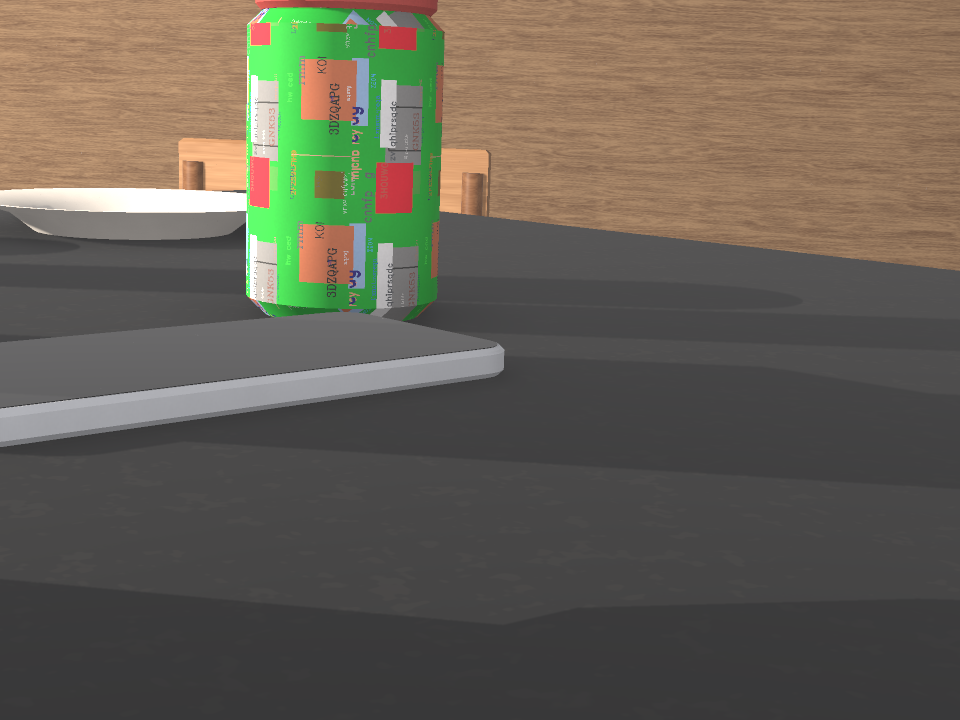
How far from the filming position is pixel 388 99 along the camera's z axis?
448 mm

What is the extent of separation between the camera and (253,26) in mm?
456

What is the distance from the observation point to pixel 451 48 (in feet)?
9.000

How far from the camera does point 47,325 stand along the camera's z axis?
1.449 feet

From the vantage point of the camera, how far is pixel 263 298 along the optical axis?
0.466 m

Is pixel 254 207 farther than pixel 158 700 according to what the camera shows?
Yes

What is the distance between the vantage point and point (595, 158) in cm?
273.5

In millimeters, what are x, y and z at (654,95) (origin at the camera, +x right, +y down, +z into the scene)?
(332, -503, 2697)

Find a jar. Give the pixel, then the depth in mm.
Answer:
[343, 156], 448 mm

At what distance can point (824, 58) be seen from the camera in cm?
263.5

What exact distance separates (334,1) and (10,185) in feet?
8.776

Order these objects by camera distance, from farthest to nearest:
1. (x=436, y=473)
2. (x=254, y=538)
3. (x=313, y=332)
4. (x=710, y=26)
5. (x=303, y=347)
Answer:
1. (x=710, y=26)
2. (x=313, y=332)
3. (x=303, y=347)
4. (x=436, y=473)
5. (x=254, y=538)

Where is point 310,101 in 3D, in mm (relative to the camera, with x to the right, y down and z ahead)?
(-53, -81, 445)

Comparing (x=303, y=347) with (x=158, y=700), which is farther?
(x=303, y=347)

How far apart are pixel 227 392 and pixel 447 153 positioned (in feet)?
5.061

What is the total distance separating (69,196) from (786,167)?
2.069 m

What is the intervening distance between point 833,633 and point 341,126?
0.930ft

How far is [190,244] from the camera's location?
0.688 meters
